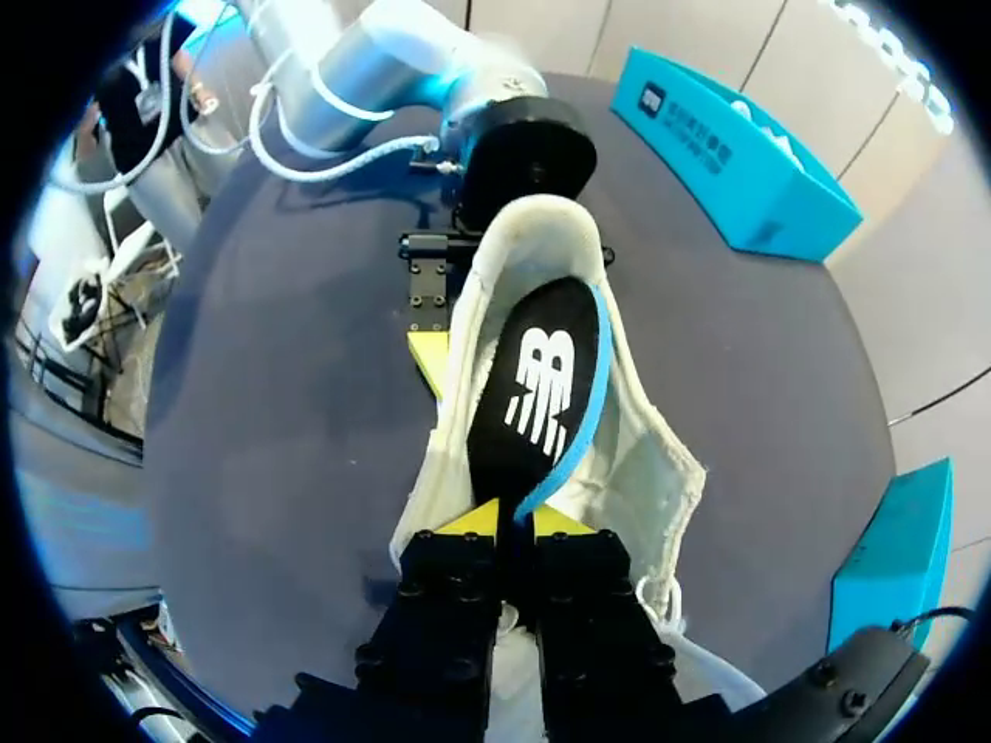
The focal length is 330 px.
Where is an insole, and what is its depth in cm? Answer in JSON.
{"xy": [538, 414], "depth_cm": 11.4}
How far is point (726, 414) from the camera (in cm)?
22.3
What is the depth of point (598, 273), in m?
0.118
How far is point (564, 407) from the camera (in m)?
0.110
